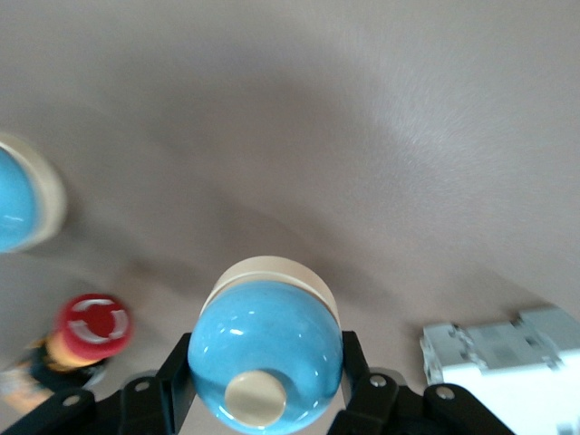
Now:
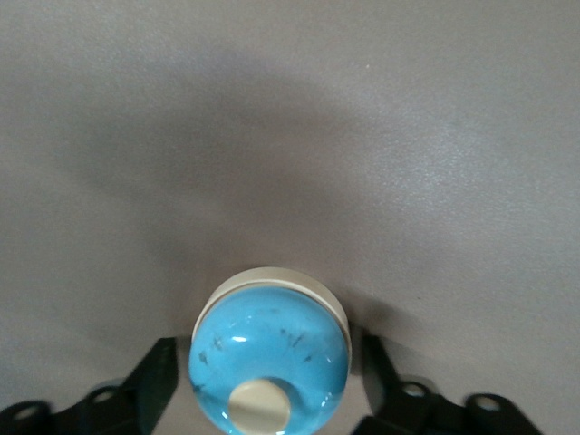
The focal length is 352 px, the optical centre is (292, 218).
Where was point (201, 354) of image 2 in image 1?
moved
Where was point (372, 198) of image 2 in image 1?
[58, 77]
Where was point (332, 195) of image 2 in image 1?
[27, 73]
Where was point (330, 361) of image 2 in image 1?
moved
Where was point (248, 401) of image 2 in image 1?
moved
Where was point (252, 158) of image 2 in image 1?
out of view
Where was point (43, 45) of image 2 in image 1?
out of view
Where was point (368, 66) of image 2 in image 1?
out of view
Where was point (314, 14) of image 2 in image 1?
out of view
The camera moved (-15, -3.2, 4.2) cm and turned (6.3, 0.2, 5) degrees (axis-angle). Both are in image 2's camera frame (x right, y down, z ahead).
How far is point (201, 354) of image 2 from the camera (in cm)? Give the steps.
Same point in image 1: it moved, so can't triangulate
Estimated depth ≈ 11.4 cm
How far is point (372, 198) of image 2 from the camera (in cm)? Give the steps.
Same point in image 1: (58, 77)
Lens distortion: small
With the camera's turn undone = (58, 77) rotated by (-6.3, -0.2, -5) degrees = (55, 140)
Shift in x = 55 - 372 = -317 px
Pixels from centre = 55 - 292 = -237 px
Depth = (focal length * move right - pixels from centre * move ahead) / shift = (352 * (-15) - (-237) * 4.2) / (-317) = (-5280 - (-995.4)) / (-317) = -4284.6 / (-317) = 13.5 cm
